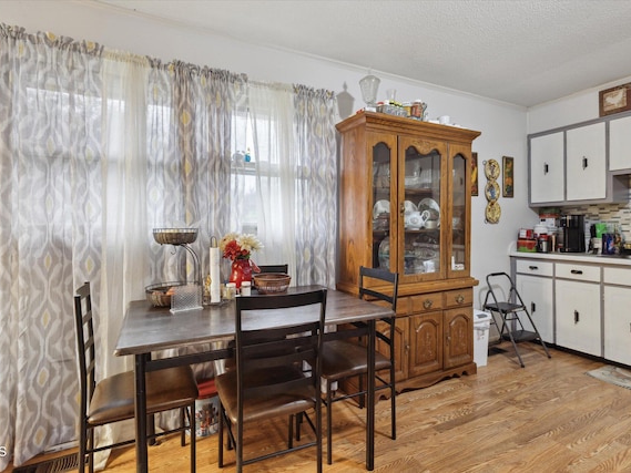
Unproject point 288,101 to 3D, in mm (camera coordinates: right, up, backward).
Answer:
(-202, 1011, -2521)

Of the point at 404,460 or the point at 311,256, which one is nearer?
the point at 404,460

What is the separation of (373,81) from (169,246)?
6.40ft

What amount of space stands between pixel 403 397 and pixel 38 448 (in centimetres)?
237

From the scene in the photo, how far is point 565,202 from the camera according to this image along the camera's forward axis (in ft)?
12.1

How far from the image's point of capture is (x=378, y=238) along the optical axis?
261cm

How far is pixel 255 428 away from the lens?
2.19 meters

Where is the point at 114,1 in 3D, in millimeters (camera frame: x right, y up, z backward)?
(-1217, 1423, -2003)

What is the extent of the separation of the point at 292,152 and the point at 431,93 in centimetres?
173

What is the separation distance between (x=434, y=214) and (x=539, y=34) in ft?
4.74

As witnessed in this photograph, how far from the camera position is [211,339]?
144 cm

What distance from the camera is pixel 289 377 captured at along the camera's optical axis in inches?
68.3

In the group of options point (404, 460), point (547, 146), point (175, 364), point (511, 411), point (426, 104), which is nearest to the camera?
point (175, 364)

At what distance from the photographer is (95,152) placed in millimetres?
1991

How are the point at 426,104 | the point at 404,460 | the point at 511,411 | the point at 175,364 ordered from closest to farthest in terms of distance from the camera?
the point at 175,364 < the point at 404,460 < the point at 511,411 < the point at 426,104

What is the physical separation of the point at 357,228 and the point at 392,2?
1464 mm

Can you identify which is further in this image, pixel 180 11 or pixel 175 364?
pixel 180 11

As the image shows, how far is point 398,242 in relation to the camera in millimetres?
2664

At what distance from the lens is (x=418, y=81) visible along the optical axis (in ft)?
10.6

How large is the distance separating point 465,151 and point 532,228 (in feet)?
5.72

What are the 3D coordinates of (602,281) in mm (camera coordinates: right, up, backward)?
(2613, -414, -3190)

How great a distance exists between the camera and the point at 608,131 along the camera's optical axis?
334 centimetres

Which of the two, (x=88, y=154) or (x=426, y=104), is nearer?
(x=88, y=154)
